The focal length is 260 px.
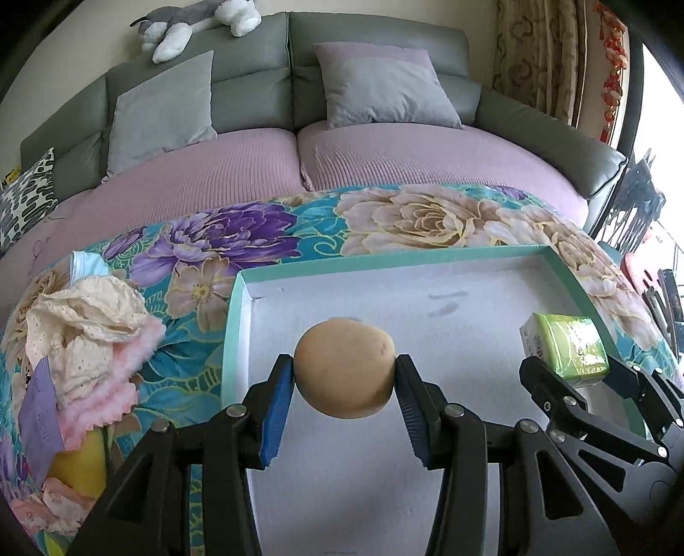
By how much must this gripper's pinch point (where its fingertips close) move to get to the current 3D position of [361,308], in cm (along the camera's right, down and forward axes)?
(1.5, -2.4, 6.1)

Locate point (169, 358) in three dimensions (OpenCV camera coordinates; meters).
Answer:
(-0.131, 0.049, 0.165)

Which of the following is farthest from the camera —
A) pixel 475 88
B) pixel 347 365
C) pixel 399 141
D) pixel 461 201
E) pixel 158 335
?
pixel 475 88

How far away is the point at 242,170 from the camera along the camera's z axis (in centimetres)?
40.8

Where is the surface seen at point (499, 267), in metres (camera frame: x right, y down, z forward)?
(0.146, -0.024, 0.209)

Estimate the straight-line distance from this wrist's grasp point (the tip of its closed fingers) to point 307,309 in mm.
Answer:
69

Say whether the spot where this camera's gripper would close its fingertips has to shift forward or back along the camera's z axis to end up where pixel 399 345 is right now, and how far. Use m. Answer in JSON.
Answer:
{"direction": "forward", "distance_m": 0.041}

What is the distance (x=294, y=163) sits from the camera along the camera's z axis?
0.483 meters

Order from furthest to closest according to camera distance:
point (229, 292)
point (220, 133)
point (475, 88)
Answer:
1. point (475, 88)
2. point (220, 133)
3. point (229, 292)

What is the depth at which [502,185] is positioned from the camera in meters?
0.377

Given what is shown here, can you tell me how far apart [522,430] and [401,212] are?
10.47 inches

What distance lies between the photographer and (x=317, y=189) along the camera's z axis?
1.337ft

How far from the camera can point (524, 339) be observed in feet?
0.440

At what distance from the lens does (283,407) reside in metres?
0.089

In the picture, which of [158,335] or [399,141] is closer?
[158,335]

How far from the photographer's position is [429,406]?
0.077 meters

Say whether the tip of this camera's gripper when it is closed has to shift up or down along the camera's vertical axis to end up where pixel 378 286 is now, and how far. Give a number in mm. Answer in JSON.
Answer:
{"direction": "up", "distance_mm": 41}

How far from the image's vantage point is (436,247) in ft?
0.799

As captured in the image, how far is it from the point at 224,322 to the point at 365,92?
27.13 inches

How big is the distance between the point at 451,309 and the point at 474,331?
0.025 metres

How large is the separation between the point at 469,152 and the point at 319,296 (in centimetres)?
51.3

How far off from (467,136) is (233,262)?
675 mm

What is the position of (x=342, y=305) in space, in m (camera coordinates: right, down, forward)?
(0.001, 0.008, 0.192)

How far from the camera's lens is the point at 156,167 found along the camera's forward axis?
45.6cm

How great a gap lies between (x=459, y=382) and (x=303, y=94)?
922 mm

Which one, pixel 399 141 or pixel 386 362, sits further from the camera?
pixel 399 141

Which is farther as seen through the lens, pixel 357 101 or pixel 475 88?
pixel 475 88
